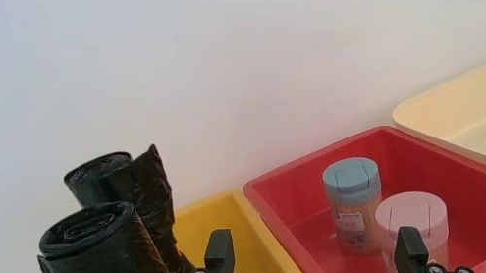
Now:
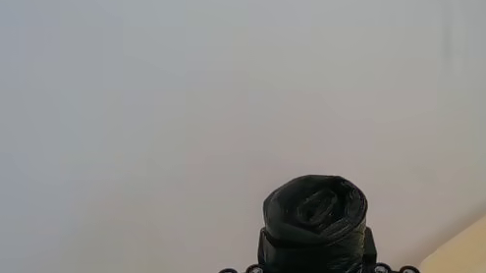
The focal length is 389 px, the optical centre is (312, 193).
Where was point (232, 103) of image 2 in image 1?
out of view
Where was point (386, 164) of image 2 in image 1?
[346, 6]
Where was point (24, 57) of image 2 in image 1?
out of view
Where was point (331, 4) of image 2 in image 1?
out of view
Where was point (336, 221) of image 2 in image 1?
moved
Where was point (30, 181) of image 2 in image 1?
out of view
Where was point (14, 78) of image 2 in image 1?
out of view
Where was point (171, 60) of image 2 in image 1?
out of view
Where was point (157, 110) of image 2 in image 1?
out of view
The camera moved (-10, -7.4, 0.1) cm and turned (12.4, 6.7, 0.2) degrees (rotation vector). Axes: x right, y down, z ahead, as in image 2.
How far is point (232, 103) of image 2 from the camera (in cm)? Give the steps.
Same point in image 1: out of view, so can't triangulate
Depth ≈ 32.7 cm
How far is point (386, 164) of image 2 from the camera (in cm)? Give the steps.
Same point in image 1: (346, 6)
Lens distortion: small
With the camera's turn undone = (346, 6) rotated by (-12.4, -6.7, -0.2) degrees = (299, 102)
Disparity in x = 299 - 386 = -87 px
Pixels from centre = 299 - 312 = -13 px
Depth = (focal length * move right - pixels from centre * move ahead) / disparity = (389 * (-10) - (-13) * 0.1) / (-87) = (-3890 - (-1.3)) / (-87) = -3888.7 / (-87) = 44.7 cm
